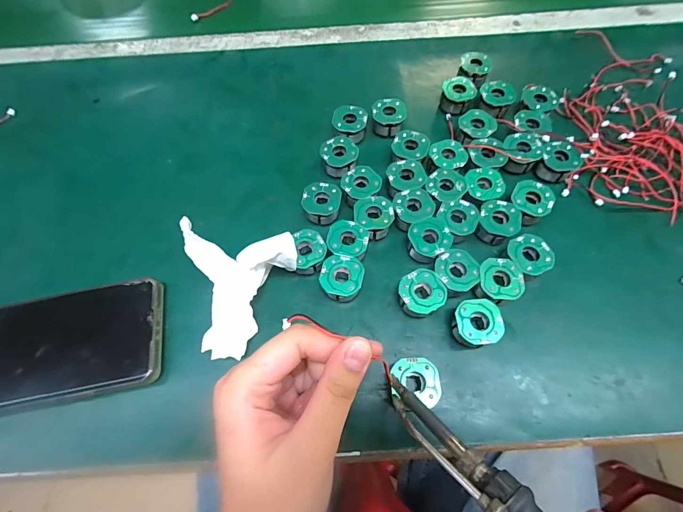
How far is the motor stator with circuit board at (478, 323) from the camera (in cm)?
23.8
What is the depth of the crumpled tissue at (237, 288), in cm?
24.7
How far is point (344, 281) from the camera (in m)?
0.244
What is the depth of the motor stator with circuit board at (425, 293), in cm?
24.8
